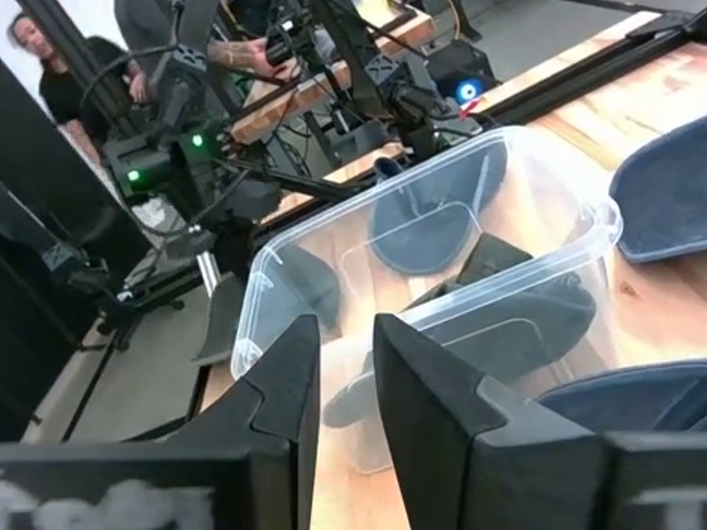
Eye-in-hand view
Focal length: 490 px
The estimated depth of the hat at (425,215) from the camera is 44.4 centimetres.
